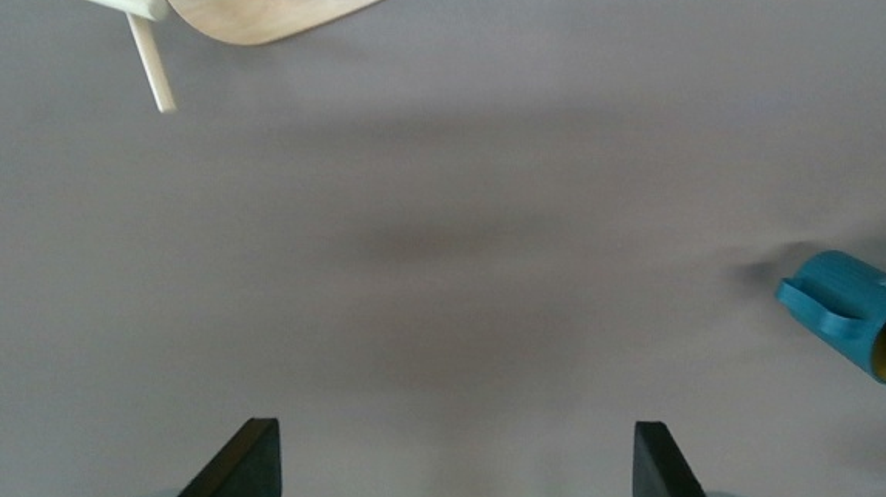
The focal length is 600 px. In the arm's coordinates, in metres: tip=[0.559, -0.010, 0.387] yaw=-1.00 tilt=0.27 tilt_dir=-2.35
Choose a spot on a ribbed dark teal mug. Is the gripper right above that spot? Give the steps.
Ribbed dark teal mug: pixel (838, 295)
Where the gripper would land: (458, 122)
Offset right in the image: about 0.314 m
Offset up in the image: about -0.135 m
Image right, in the arm's axes = (cos(yaw), sin(yaw)) = (cos(-1.00), sin(-1.00)) = (0.540, -0.841)
Image up, in the arm's axes = (-sin(yaw), cos(yaw)) = (0.841, 0.540)
Move = offset right * image right + offset up * image up = 0.314 * (0.540, -0.841) + (-0.135) * (0.841, 0.540) = (0.056, -0.337) m
Target = tip + move = (0.559, -0.010) + (0.056, -0.337) = (0.615, -0.347) m
Length of the move = sqrt(0.056^2 + (-0.337)^2) = 0.342 m
Lined up (within 0.02 m)? 0.342 >= 0.02, so no
